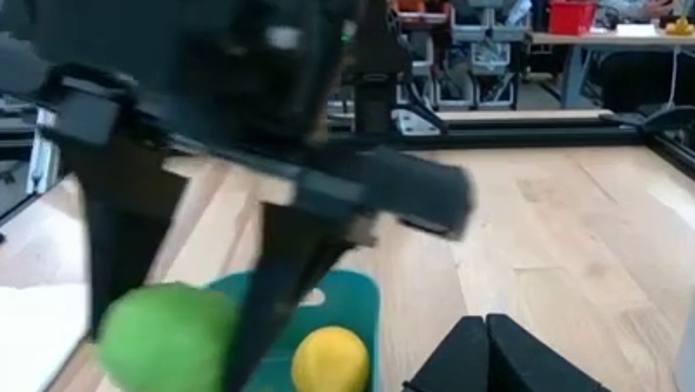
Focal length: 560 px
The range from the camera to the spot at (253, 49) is 6.7 inches.
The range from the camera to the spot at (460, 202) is 6.7 inches.
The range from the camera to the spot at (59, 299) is 17.0 inches.
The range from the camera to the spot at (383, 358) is 14.3 inches.
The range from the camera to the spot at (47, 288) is 17.6 inches.
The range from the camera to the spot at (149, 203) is 9.1 inches.
